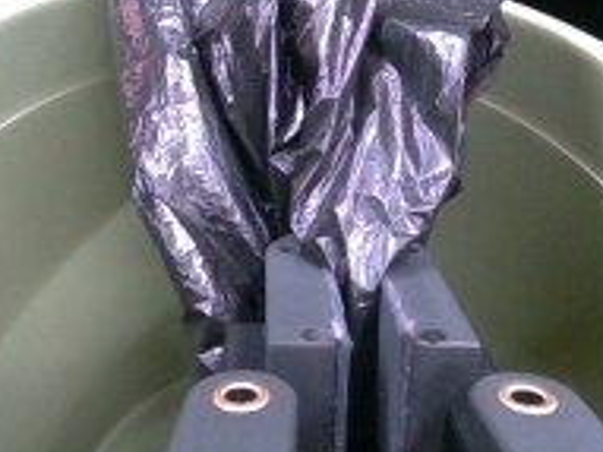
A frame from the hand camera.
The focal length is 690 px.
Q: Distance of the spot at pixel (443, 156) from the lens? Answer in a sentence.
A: The distance from the camera to the spot at pixel (443, 156) is 104 mm.
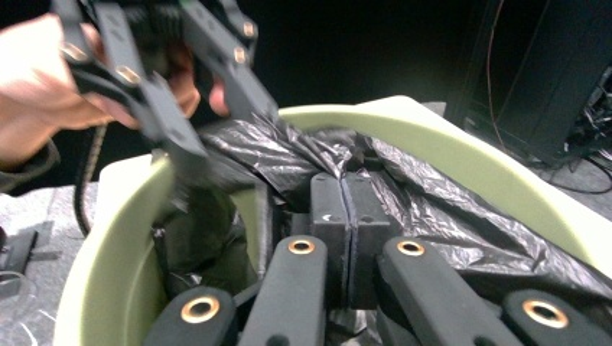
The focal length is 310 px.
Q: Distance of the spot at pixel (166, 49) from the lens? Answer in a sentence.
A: The distance from the camera to the spot at pixel (166, 49) is 181 mm.
